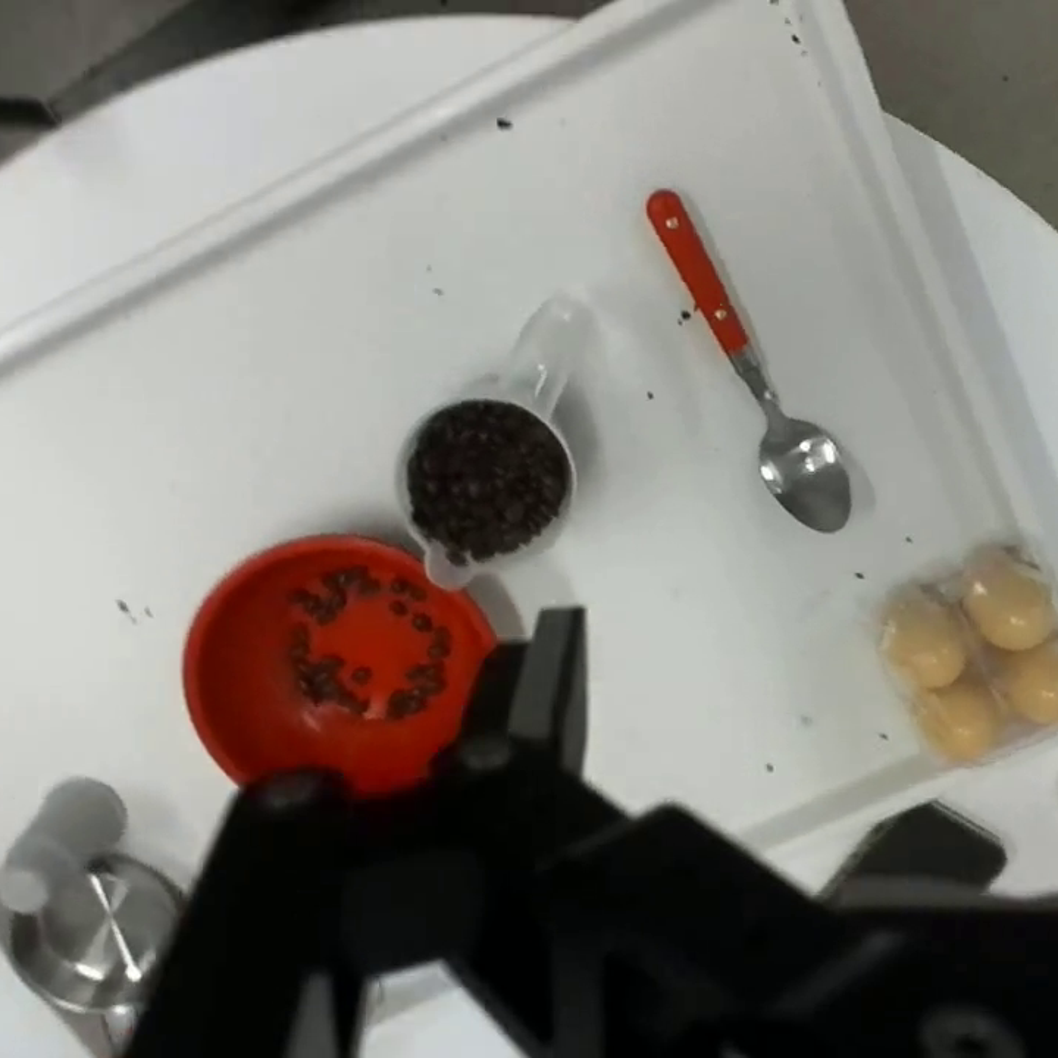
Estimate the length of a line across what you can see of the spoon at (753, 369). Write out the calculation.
Real span ≈ 19.5 cm
Opposite edges: (664, 190), (834, 531)
Span in pixels = √((834 − 664)² + (531 − 190)²) = 381 px
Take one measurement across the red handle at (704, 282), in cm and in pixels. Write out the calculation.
Real span ≈ 8.7 cm
Opposite edges: (656, 191), (740, 351)
Span in pixels = √((740 − 656)² + (351 − 191)²) = 181 px
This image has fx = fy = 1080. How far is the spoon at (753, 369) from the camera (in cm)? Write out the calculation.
Depth = focal length × real span / span in pixels = 1080 × 19.5 / 381 = 55.3 cm
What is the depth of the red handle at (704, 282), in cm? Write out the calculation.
Depth = focal length × real span / span in pixels = 1080 × 8.7 / 181 = 51.9 cm
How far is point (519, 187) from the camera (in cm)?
51.9
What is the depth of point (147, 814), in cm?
63.5
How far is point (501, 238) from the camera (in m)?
0.53
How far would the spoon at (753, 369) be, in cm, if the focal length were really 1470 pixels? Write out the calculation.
Depth = focal length × real span / span in pixels = 1470 × 19.5 / 381 = 75.2 cm
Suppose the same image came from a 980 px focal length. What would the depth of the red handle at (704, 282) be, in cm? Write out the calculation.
Depth = focal length × real span / span in pixels = 980 × 8.7 / 181 = 47.1 cm
